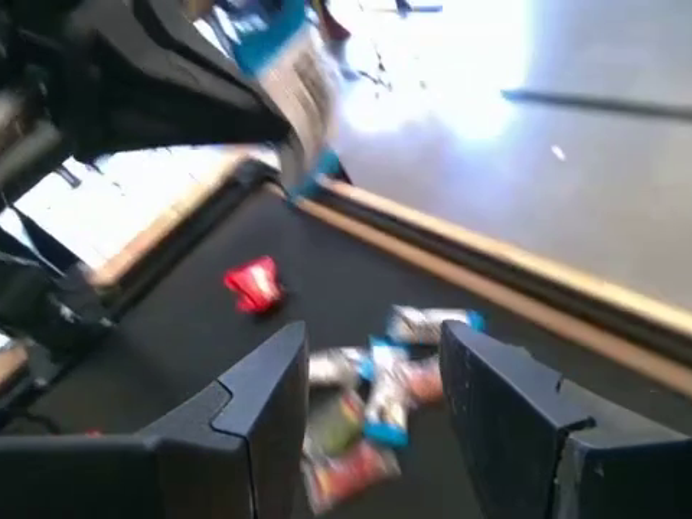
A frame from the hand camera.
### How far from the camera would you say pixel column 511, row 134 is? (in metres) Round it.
1.9 meters

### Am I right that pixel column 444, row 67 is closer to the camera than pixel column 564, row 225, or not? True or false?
False

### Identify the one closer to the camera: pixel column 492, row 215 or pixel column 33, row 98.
Pixel column 33, row 98

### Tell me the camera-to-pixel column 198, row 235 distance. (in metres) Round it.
0.7 meters

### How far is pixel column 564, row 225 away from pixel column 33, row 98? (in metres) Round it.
1.6 meters

